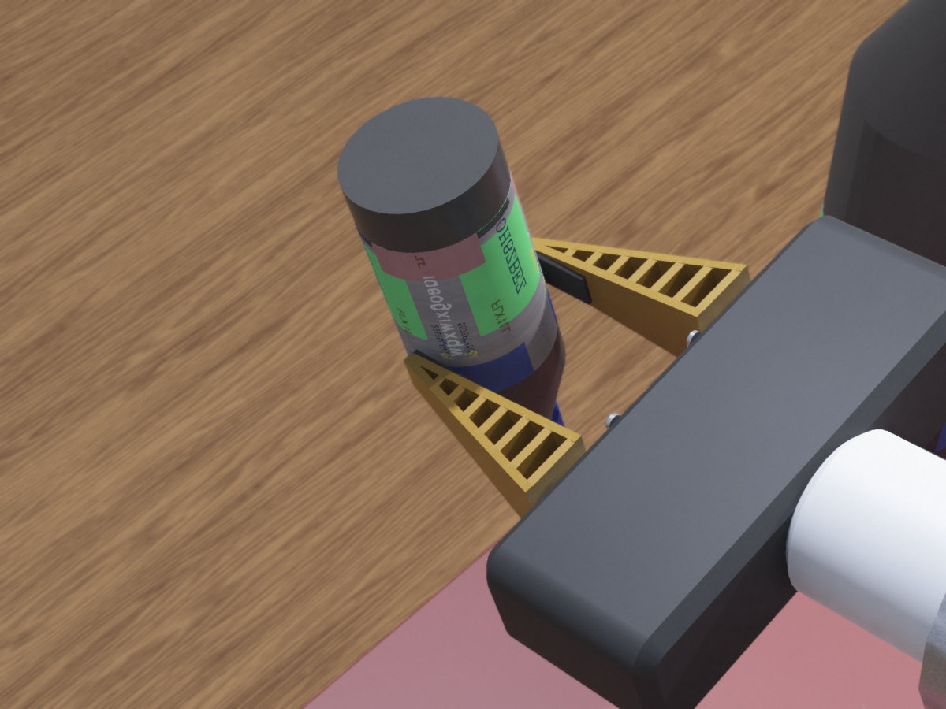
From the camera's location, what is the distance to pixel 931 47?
77.9cm

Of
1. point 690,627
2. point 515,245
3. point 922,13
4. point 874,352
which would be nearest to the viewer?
point 690,627

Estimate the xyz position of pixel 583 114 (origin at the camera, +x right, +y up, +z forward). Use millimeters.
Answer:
(119, 258, 2201)

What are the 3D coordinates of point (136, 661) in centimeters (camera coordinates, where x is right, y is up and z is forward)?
(-29.2, -26.6, 177.8)

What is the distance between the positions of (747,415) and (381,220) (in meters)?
0.110

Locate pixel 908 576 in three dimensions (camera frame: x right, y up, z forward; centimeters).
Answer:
(10.3, -5.3, 48.7)

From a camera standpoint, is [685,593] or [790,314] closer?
[685,593]

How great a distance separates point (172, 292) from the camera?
80.43 inches

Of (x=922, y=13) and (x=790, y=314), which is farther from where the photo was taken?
(x=922, y=13)

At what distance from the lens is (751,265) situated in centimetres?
206.6

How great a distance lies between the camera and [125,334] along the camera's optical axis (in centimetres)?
200.9

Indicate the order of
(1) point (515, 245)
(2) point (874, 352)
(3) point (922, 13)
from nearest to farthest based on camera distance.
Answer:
(2) point (874, 352) < (1) point (515, 245) < (3) point (922, 13)

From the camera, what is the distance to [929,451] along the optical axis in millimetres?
938

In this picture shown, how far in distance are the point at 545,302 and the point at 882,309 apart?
0.335 feet

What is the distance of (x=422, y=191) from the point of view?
54.6 centimetres

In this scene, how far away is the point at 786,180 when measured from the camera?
214.0cm

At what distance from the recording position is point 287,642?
1790mm

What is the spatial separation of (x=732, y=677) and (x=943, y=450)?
145 millimetres

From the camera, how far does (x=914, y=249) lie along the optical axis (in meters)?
0.830

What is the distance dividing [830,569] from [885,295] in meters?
0.083

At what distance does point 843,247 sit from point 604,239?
153.2 centimetres

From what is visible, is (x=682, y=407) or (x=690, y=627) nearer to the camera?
(x=690, y=627)

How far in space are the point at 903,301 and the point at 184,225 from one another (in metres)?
1.616
